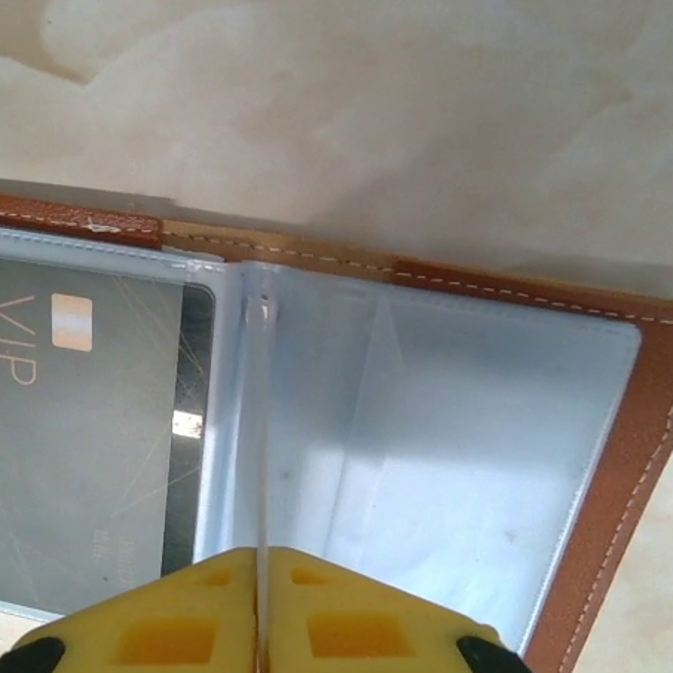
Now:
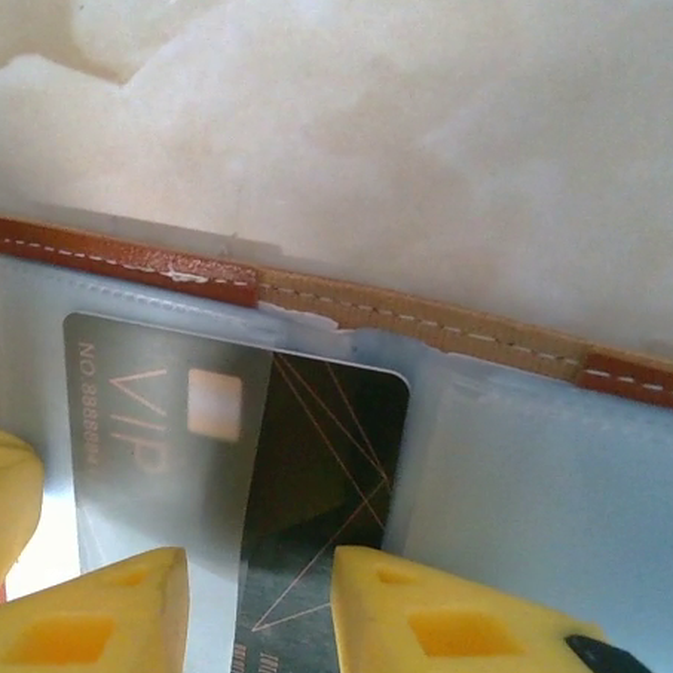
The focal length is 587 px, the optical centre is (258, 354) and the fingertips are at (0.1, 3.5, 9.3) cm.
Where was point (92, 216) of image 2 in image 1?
[46, 187]
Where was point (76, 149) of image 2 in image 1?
[39, 134]
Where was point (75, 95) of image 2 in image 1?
[41, 92]
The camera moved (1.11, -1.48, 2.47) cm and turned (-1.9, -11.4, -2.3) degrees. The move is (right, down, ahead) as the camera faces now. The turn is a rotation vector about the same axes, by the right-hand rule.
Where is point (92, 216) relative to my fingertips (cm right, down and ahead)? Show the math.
Match in image 1: (46, 187)
Lens distortion: small
Corrected for the turn = (46, 187) rotated by (1.9, 11.4, 2.3) degrees = (176, 169)
Shift in x = 176 - 92 = 84 px
Pixels from centre = 176 - 258 = -82 px
Depth = (focal length * move right - pixels from centre * move ahead) / shift = (587 * 1.11 - (-82) * 2.47) / 84 = (651.57 - (-202.54)) / 84 = 854.11 / 84 = 10.2 cm
Right of the camera = (x - centre x) * depth / focal length = (92 - 258) * 10.2 / 587 = -2.9 cm
Down from the camera = (y - centre y) * depth / focal length = (216 - 354) * 10.2 / 587 = -2.4 cm
From the fingertips = (right, down, depth) - fingertips = (-2.9, -2.4, 10.2) - (0.1, 3.5, 9.3) = (-3.0, -5.9, 0.9) cm
Would the fingertips close on that exact spot? no
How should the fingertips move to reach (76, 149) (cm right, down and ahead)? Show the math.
Match in image 1: (39, 134)
Lens distortion: small
Corrected for the turn = (39, 134) rotated by (1.9, 11.4, 2.3) degrees = (171, 117)
Shift in x = 171 - 76 = 95 px
Pixels from centre = 171 - 258 = -87 px
Depth = (focal length * move right - pixels from centre * move ahead) / shift = (587 * 1.11 - (-87) * 2.47) / 95 = (651.57 - (-214.89)) / 95 = 866.46 / 95 = 9.1 cm
Right of the camera = (x - centre x) * depth / focal length = (76 - 258) * 9.1 / 587 = -2.8 cm
Down from the camera = (y - centre y) * depth / focal length = (149 - 354) * 9.1 / 587 = -3.2 cm
From the fingertips = (right, down, depth) - fingertips = (-2.8, -3.2, 9.1) - (0.1, 3.5, 9.3) = (-2.9, -6.7, -0.2) cm
Would the fingertips close on that exact spot? no
